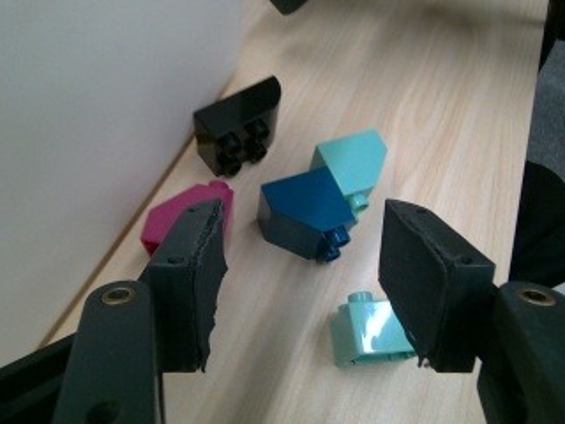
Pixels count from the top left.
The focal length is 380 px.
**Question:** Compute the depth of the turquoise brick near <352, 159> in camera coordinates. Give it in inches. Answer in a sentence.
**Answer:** The estimated depth of the turquoise brick near <352, 159> from the camera is 6.9 inches.

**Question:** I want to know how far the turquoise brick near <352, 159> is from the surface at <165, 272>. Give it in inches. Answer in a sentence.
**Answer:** In the real scene, the turquoise brick near <352, 159> and the surface at <165, 272> are separated by 4.7 inches, point to point.

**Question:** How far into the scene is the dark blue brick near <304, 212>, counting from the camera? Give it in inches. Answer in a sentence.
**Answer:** The dark blue brick near <304, 212> has a depth from the camera of 6.3 inches.

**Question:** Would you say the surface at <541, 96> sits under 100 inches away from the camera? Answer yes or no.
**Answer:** Yes

